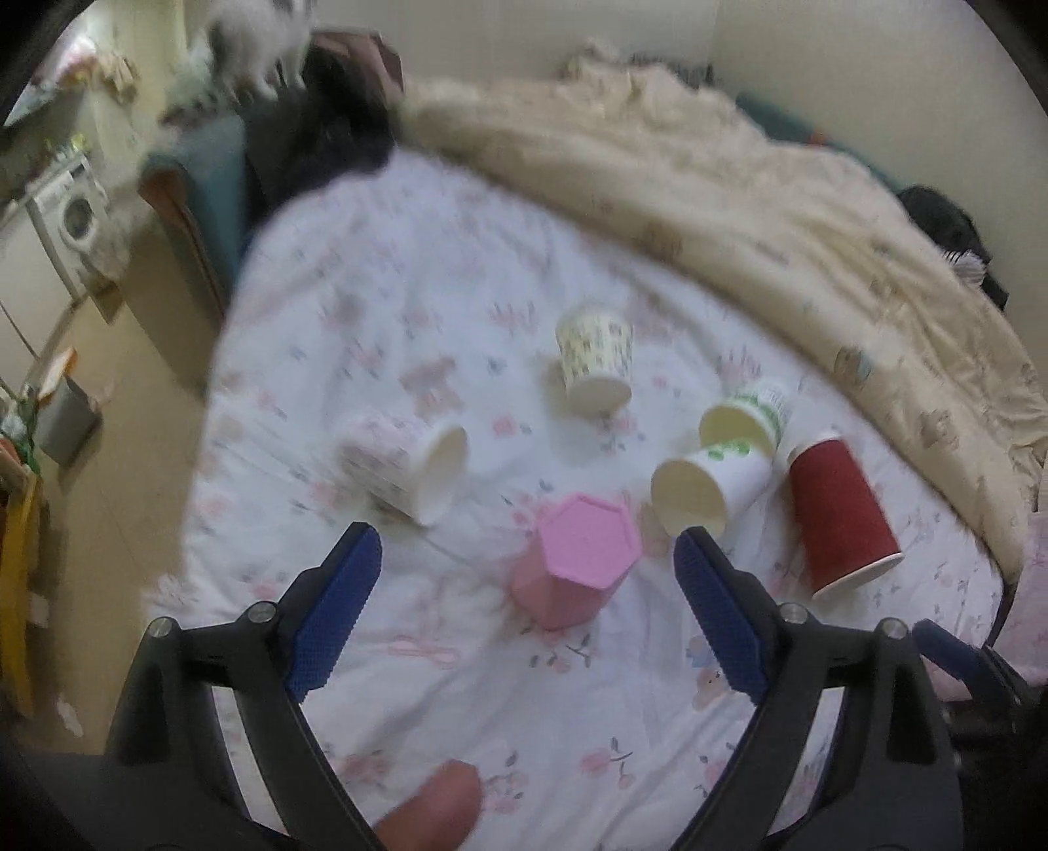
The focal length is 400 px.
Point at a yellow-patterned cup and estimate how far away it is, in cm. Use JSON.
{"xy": [597, 361], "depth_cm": 30.9}
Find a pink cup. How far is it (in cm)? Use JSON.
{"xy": [577, 563], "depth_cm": 18.1}
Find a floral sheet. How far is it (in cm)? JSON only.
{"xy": [459, 668], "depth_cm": 21.7}
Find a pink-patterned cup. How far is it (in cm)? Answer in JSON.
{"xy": [407, 465], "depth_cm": 23.3}
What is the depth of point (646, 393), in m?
0.368
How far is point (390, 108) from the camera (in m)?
0.714
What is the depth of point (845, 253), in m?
0.467
